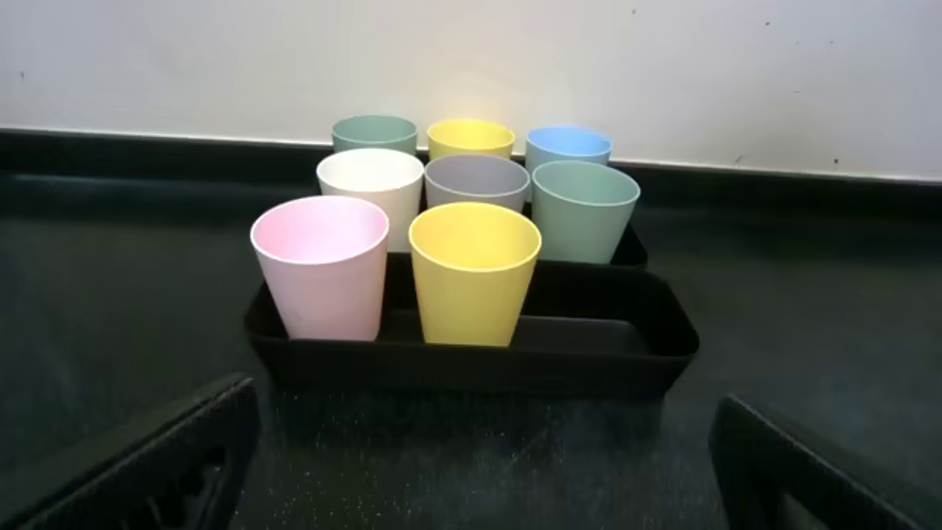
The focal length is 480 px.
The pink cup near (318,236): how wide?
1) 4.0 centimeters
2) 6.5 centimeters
2
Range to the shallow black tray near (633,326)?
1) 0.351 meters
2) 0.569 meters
1
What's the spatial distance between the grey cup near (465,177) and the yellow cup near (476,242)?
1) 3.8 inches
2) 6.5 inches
1
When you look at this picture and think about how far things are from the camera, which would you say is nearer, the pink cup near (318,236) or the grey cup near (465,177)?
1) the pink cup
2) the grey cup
1
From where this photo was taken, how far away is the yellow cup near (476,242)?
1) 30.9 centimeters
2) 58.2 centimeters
1
